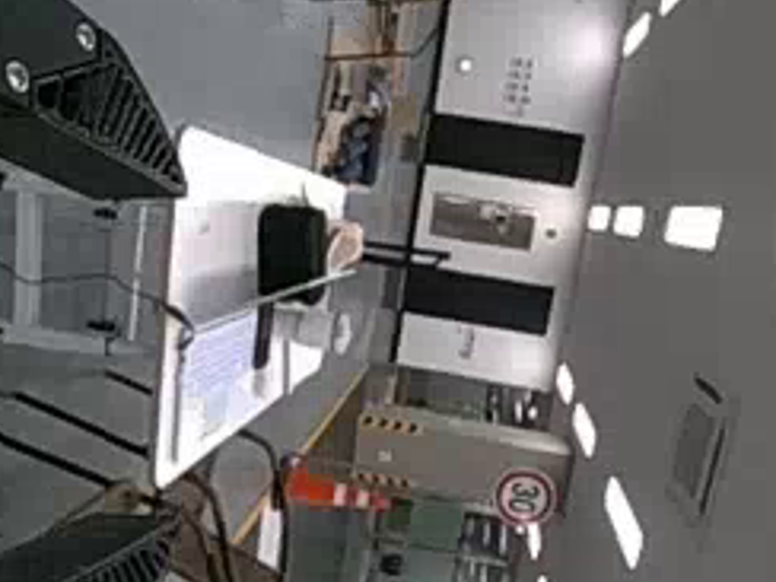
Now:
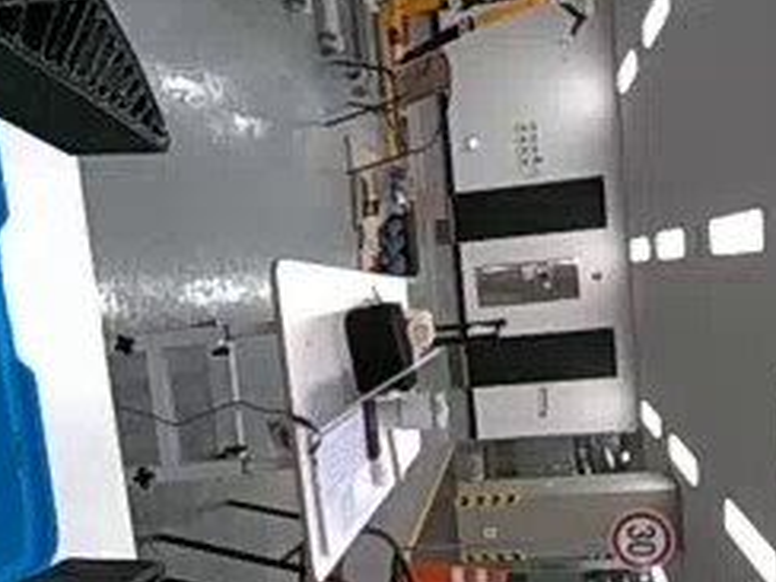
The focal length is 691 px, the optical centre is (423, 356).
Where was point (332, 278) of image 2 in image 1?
[255, 165]
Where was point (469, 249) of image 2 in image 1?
[433, 173]
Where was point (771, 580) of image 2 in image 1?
[631, 559]
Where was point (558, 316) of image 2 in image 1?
[503, 263]
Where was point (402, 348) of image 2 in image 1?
[315, 259]
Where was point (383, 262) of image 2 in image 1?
[339, 162]
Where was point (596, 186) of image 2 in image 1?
[575, 143]
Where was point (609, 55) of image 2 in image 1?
[623, 12]
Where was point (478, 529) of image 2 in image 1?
[374, 451]
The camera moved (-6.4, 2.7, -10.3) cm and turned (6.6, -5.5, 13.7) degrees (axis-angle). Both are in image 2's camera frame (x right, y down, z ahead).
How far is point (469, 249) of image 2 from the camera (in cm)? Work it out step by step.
In image 1: (433, 173)
Lens distortion: small
With the camera's turn undone = (433, 173) rotated by (-6.6, 5.5, -13.7) degrees = (465, 250)
Disparity in x = 465 − 469 = -4 px, too small to triangulate
Estimated depth ≈ 960.4 cm
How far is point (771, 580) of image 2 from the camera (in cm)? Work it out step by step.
In image 1: (631, 559)
Lens distortion: small
With the camera's turn undone = (631, 559) rotated by (-6.6, 5.5, -13.7) degrees = (771, 589)
Disparity in y = 589 − 580 = 9 px, too small to triangulate
Estimated depth ≈ 500.9 cm
